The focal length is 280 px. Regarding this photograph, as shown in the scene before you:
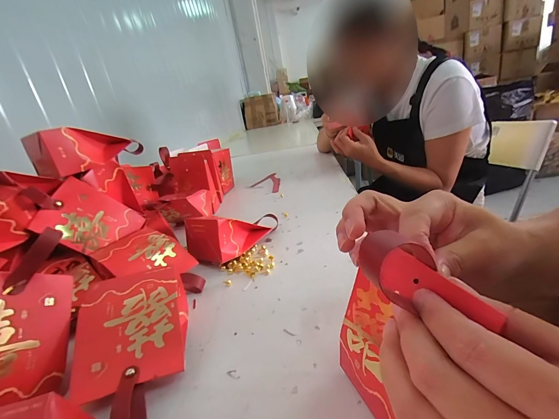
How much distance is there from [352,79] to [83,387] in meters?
1.558

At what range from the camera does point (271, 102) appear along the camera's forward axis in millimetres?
2755

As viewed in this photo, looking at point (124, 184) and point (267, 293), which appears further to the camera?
point (124, 184)

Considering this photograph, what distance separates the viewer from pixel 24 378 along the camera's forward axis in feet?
0.702

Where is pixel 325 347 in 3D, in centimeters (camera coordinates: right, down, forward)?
(4.0, 12.0, 24.2)

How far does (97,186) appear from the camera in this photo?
425mm

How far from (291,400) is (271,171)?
0.763 meters

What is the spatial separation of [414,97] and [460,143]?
6.72 inches

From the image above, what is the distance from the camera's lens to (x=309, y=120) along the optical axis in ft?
9.295

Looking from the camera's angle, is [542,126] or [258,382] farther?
[542,126]

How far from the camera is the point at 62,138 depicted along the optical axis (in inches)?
14.41

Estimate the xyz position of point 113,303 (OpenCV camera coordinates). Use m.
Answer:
(-0.156, 0.089, 0.262)

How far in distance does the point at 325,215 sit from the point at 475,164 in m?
0.590

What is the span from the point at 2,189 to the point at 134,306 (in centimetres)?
23.1

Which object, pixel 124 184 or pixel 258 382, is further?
pixel 124 184

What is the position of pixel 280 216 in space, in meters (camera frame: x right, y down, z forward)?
(0.002, 0.013, 0.546)

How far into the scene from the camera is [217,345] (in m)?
0.268

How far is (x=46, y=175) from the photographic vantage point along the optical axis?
1.264 feet

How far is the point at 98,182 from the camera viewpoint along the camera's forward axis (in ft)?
1.399

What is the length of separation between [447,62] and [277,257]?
0.683m

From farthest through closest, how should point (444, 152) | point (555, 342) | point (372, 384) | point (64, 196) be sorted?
1. point (444, 152)
2. point (64, 196)
3. point (372, 384)
4. point (555, 342)

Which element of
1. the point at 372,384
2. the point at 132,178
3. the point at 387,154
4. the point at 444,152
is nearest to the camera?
the point at 372,384

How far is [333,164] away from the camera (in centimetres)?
87.2
